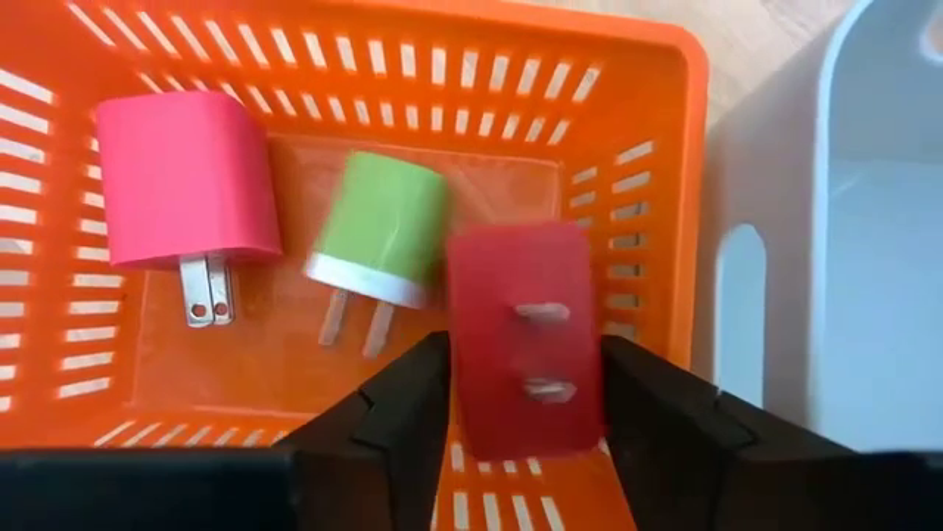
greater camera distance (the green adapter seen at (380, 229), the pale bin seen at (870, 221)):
pale bin
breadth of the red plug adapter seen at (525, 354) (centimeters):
2.8
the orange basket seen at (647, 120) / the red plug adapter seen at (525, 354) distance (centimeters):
6.1
